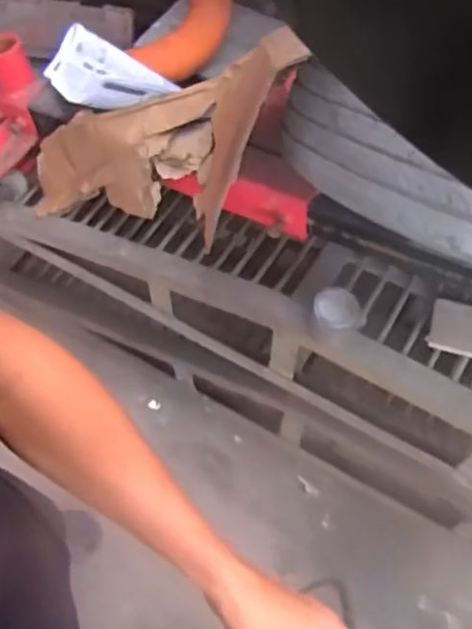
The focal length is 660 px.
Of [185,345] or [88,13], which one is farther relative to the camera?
[88,13]

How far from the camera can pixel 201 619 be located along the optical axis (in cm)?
132.2

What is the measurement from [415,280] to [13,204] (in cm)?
87.1

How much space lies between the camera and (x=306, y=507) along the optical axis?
1477 millimetres

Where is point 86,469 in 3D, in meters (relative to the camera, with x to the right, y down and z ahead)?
(-0.110, 0.114, 0.491)

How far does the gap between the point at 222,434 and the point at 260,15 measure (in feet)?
3.35

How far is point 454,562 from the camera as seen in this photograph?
1.37m

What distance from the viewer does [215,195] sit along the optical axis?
1160 mm

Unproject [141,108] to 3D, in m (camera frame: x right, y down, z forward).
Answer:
(-0.176, -0.384, 1.216)

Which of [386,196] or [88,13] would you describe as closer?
[386,196]

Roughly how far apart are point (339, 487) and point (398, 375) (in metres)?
0.45

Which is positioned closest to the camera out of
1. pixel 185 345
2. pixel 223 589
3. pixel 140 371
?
pixel 223 589

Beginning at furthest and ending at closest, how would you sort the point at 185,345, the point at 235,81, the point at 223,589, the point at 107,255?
the point at 185,345 > the point at 107,255 > the point at 235,81 > the point at 223,589

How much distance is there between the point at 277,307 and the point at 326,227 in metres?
0.17

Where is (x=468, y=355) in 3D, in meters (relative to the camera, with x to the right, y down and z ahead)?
(0.384, 0.066, 1.107)

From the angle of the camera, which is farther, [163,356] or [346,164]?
[163,356]

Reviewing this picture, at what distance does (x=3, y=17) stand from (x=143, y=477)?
1584 millimetres

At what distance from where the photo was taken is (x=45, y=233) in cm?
136.9

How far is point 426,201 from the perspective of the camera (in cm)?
84.4

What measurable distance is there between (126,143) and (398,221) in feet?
1.89

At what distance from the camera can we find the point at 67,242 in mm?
1346

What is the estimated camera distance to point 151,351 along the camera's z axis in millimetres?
1532

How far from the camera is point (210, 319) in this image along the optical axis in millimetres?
1459
